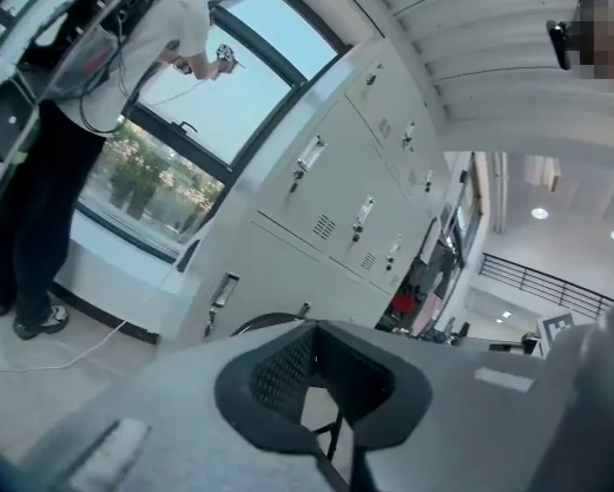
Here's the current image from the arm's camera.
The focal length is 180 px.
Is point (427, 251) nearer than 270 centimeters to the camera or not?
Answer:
yes
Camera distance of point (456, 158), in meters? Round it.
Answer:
1.87 meters from the camera.
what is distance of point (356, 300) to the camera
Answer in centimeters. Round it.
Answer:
That's 75 centimeters.
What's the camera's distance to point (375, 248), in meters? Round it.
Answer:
Around 0.71 meters.
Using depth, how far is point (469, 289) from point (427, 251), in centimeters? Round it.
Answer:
Straight line: 583 centimeters.
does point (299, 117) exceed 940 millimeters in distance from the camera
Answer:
no
